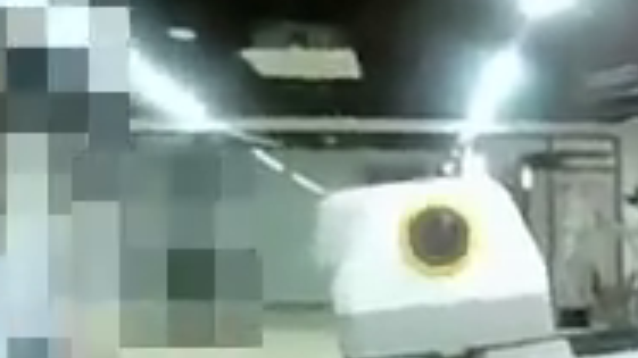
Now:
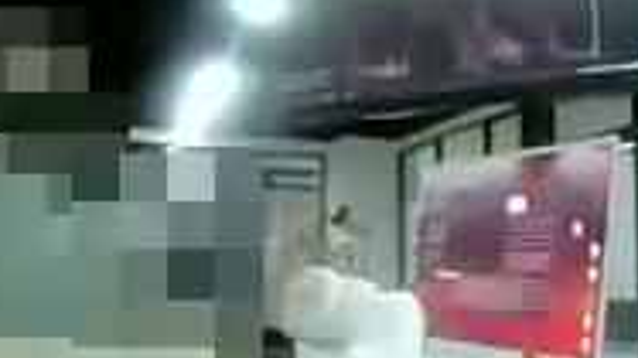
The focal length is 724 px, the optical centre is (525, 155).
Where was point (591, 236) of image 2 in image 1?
out of view
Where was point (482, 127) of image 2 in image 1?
out of view
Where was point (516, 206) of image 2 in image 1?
out of view
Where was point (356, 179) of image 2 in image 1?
out of view
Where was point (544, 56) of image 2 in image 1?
out of view
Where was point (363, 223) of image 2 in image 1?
out of view
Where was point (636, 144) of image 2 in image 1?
out of view
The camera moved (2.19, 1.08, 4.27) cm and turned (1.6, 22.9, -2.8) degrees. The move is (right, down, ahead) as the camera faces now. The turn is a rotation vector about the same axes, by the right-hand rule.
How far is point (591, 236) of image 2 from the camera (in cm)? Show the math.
Same point in image 1: out of view, so can't triangulate
Depth ≈ 70.6 cm
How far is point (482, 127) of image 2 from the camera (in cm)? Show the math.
Same point in image 1: out of view, so can't triangulate
Depth ≈ 590.3 cm
